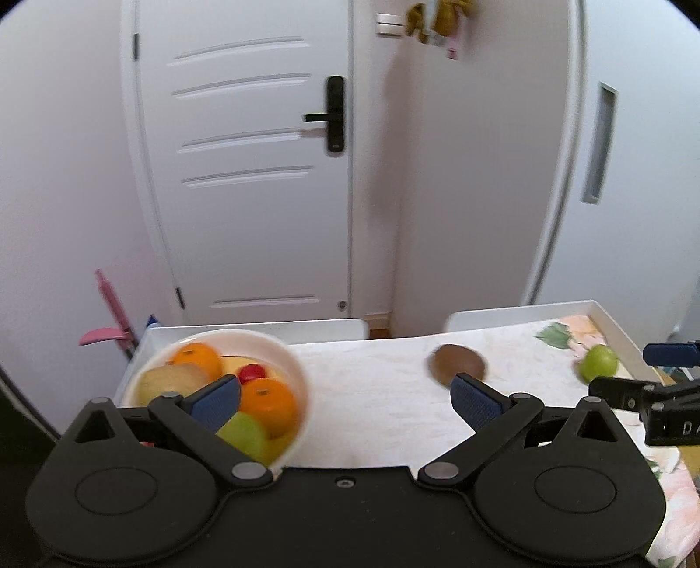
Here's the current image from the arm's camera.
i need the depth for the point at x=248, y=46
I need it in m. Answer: Close to 0.791 m.
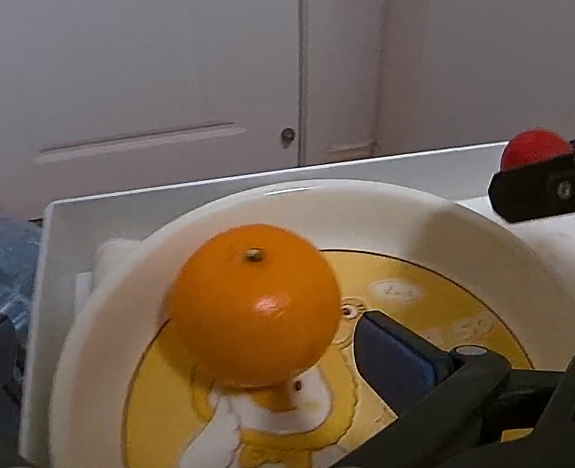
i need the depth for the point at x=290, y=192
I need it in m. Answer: Close to 0.244 m.
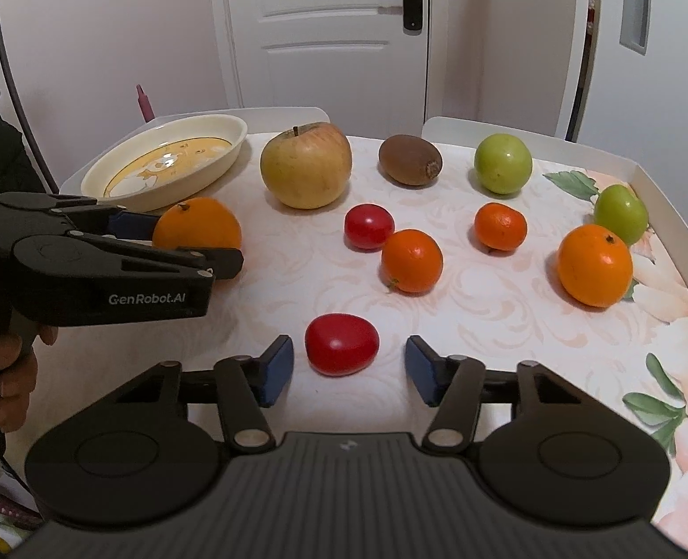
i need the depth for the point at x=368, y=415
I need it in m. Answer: Close to 0.145 m.
